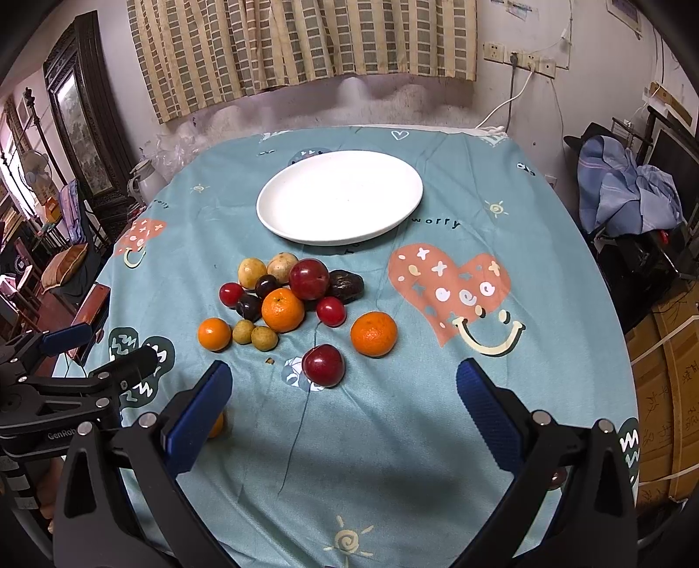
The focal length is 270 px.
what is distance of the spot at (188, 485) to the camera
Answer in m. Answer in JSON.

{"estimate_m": 0.178}

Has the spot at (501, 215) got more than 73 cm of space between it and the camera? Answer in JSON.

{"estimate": false}

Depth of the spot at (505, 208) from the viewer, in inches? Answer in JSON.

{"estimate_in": 14.0}

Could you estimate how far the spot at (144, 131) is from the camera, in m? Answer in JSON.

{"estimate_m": 1.034}

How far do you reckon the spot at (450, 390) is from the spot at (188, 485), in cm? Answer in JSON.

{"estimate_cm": 27.9}

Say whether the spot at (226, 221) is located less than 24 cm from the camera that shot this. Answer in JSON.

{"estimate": false}

